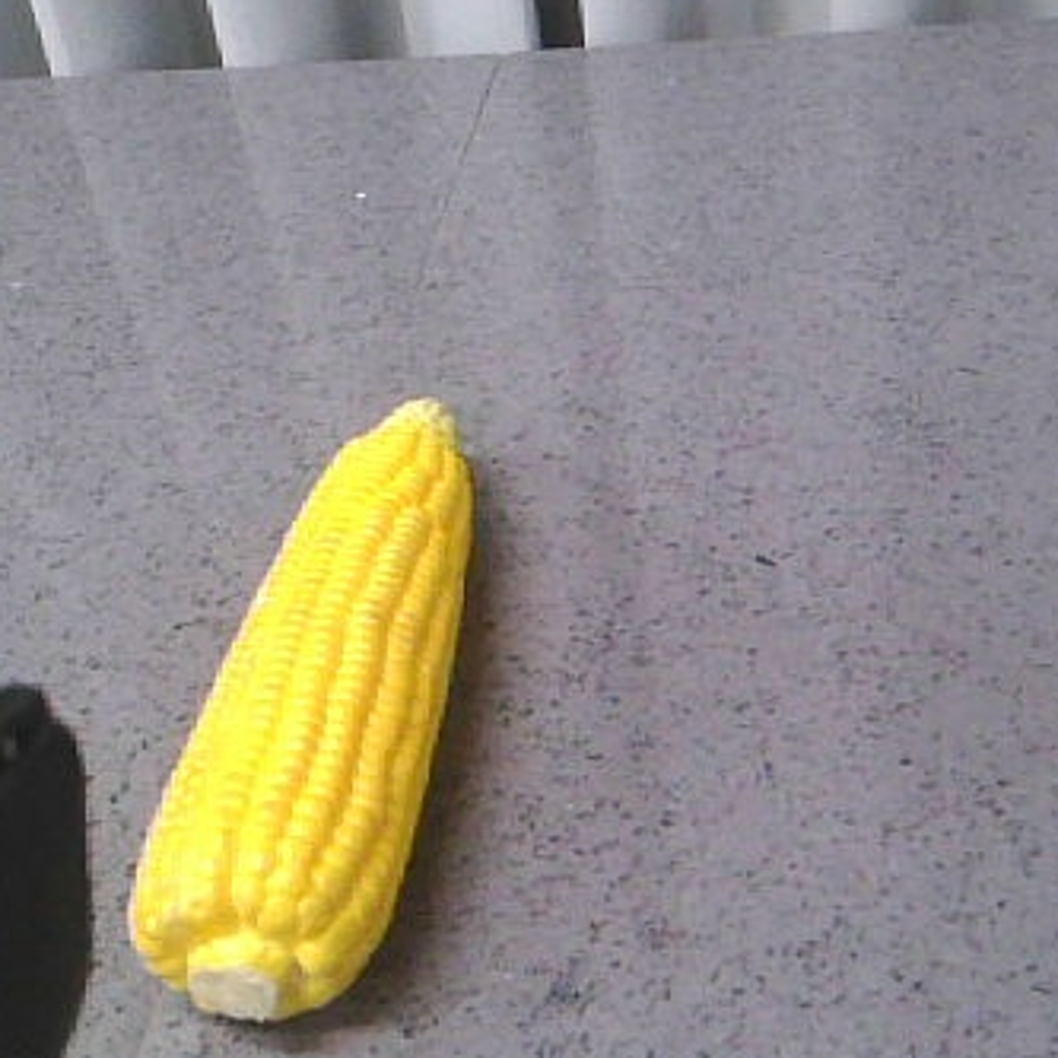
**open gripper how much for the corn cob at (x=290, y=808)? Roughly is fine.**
5 centimetres

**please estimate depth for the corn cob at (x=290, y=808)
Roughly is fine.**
30 centimetres

